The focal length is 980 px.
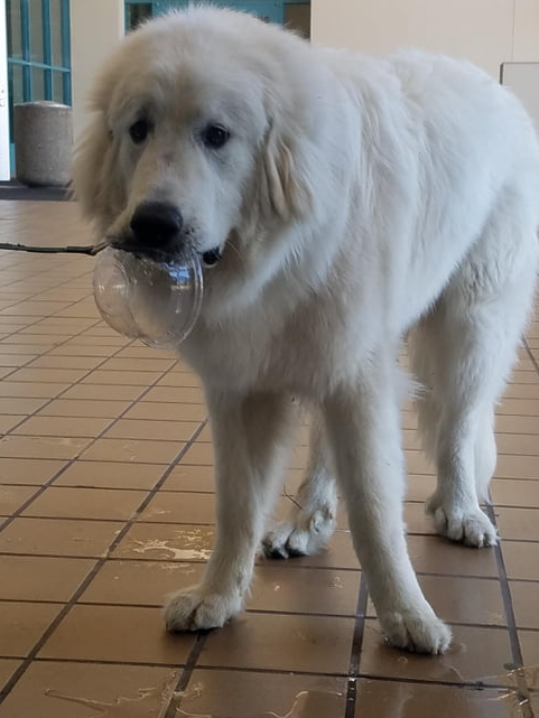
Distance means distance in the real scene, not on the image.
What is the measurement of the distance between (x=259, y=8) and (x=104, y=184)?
52.8ft

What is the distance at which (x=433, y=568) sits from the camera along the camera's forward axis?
8.12 feet

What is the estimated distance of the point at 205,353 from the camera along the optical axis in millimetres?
1980

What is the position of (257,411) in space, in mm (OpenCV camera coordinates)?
(-27, 119, 2240)

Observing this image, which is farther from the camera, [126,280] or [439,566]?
[439,566]

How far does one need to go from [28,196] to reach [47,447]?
9.64 m

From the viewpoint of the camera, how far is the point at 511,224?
2614 millimetres

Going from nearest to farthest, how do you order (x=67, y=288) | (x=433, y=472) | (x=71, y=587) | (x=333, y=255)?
(x=333, y=255) → (x=71, y=587) → (x=433, y=472) → (x=67, y=288)

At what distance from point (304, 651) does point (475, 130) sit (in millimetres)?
1322

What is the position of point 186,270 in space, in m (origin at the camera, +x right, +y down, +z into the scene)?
(-0.15, -0.16, 1.79)

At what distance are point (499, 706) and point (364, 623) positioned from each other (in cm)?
41

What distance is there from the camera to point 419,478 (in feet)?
10.4

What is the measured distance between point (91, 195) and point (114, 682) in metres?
0.96

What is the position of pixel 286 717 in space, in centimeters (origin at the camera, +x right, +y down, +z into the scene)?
(3, 66, 185)

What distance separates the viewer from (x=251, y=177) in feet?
5.83

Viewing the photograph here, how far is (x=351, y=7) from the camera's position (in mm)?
16162

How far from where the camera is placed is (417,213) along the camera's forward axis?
2.18 m

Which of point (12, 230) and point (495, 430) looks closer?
point (495, 430)

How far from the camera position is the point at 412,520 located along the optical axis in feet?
9.18

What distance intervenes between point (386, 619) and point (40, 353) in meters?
2.90

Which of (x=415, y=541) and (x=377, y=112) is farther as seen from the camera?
(x=415, y=541)

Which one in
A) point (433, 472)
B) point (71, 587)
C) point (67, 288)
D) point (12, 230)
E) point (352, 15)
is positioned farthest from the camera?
point (352, 15)

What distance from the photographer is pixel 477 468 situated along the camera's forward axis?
9.14 feet
